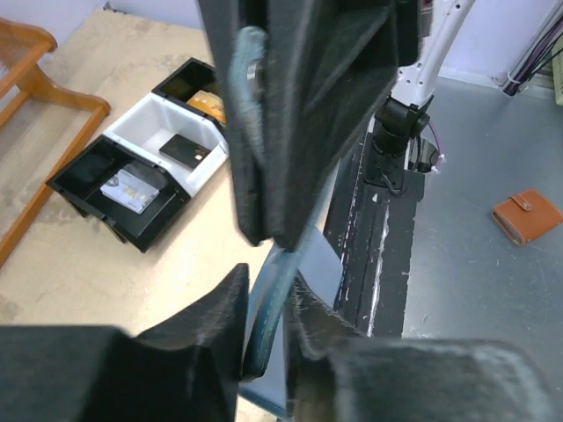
The z-distance from the camera to the surface at <23, 192> is 23.6 inches.
Between the surface at <210, 387> and the surface at <460, 250>, the one more in the foreground is the surface at <210, 387>.
The picture puts the surface at <242, 12> at a depth of 3.1 inches.
The picture puts the surface at <226, 369> at a depth of 3.2 inches.
Straight-line distance, the surface at <242, 12> to the surface at <278, 25>: 0.4 inches.
As the crow flies, the surface at <460, 250> to the surface at <23, 192> is 30.2 inches.
Between the surface at <367, 293> and the surface at <278, 25>, the one lying at greater depth is the surface at <367, 293>.
